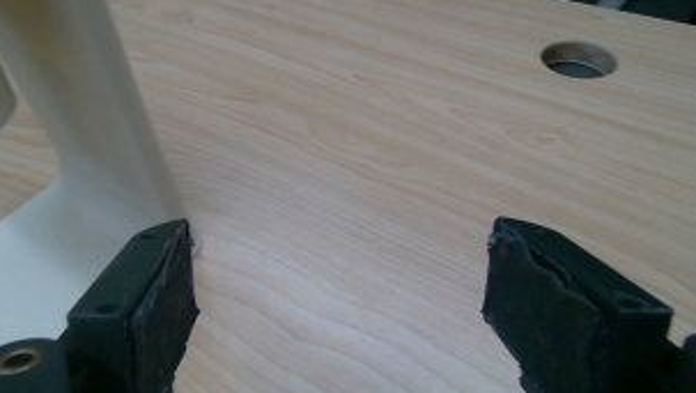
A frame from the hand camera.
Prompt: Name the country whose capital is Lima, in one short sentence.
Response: Lima is the capital of Peru.

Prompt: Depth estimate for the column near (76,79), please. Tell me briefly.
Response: 187mm or so.

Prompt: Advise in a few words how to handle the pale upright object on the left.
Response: Avoid bumping it; move it gently.

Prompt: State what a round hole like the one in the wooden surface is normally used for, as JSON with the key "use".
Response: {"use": "passing cables through"}

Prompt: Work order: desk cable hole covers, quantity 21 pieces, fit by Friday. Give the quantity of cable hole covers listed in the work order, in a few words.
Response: 21 pieces

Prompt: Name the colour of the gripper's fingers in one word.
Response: Black

